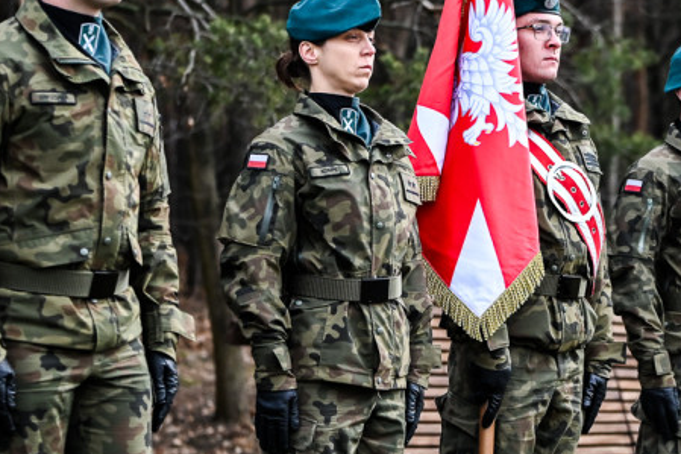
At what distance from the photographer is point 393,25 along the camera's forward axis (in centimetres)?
1410

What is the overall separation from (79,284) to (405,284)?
50.7 inches

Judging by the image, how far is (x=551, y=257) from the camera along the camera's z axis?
6.19m

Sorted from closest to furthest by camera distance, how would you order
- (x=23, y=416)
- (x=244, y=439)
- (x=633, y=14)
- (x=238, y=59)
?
(x=23, y=416) → (x=238, y=59) → (x=244, y=439) → (x=633, y=14)

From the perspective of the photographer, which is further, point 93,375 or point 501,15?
point 501,15

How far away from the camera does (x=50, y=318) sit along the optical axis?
4.93m

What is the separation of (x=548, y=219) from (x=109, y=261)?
1788 millimetres

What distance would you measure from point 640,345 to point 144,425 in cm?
206

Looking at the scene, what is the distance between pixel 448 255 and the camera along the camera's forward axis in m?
6.02

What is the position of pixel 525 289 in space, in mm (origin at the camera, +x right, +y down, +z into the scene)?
(611, 206, 5915)

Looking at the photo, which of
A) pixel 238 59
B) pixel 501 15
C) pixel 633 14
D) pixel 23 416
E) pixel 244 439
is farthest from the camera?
pixel 633 14

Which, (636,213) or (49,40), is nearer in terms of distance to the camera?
(49,40)

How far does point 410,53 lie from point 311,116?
32.8ft

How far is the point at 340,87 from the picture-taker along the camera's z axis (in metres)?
5.87

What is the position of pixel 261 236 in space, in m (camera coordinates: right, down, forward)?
(-0.24, 0.03, 5.58)

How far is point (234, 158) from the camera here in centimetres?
2397

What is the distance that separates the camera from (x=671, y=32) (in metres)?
28.7

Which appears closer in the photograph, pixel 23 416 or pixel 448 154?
pixel 23 416

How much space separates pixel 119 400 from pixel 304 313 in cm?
80

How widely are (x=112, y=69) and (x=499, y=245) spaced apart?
58.1 inches

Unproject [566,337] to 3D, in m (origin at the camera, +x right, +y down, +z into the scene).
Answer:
(0.77, 0.38, 6.12)

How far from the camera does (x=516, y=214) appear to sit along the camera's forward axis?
5.95 m

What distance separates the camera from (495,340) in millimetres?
5906
